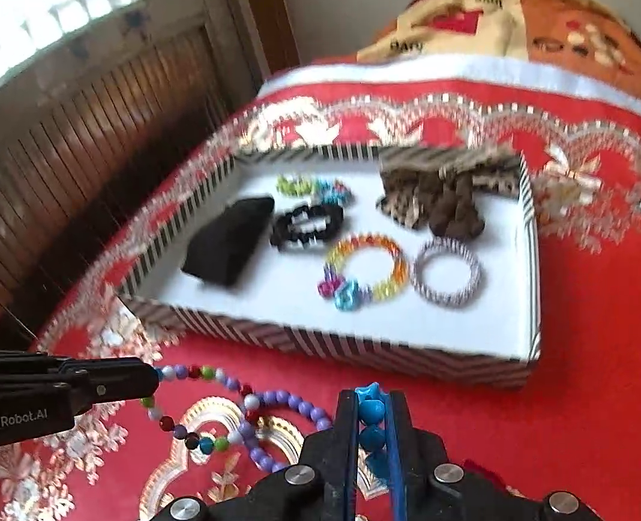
### What distance separates point (386, 59) from the camera in centimeters? Roughly is fine.
about 50 centimeters

### What depth does the camera see point (284, 299) at in centimeters? Roughly is fine.
about 29 centimeters

### Work out how much farther point (212, 48) lies from the camera than point (403, 118) does. Give it in centimeters. Roughly is fine.
about 25 centimeters

### Tell me the distance from the viewpoint to point (113, 494). Give it in centimeters. Roughly is fine.
about 20 centimeters

### Could you tell me how far apart point (350, 371) and point (403, 118) really are in centimeters? Roughly is fine.
about 33 centimeters

